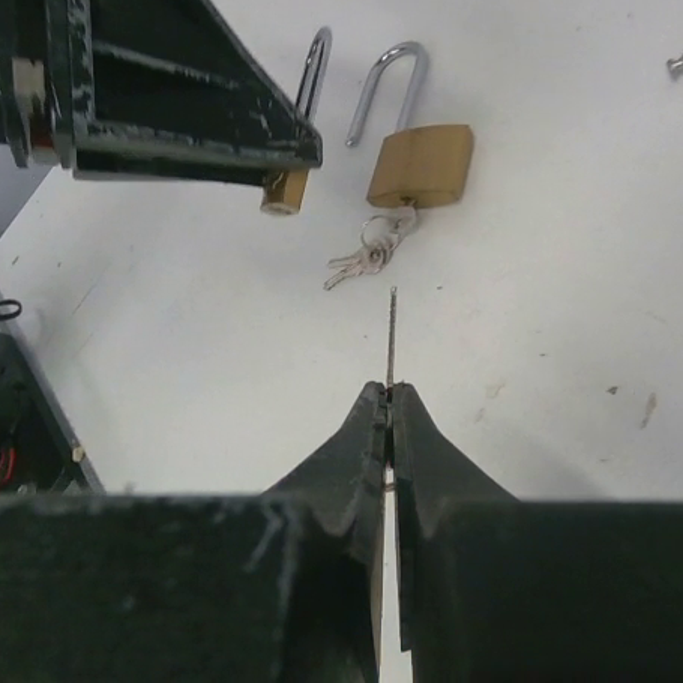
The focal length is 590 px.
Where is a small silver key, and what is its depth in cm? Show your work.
Position in the image: (370, 261)
Opposite edges: (333, 275), (393, 250)
Apparent size = sqrt((393 - 333)^2 + (275 - 250)^2) = 65 px
Real size ≈ 4.0 cm
Depth = focal length * real size / apparent size = 590 * 4.0 / 65 = 36.3 cm
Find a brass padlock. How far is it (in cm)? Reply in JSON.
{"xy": [422, 164], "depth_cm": 32.4}
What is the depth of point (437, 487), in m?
0.082
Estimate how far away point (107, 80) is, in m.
0.166
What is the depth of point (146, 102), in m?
0.173
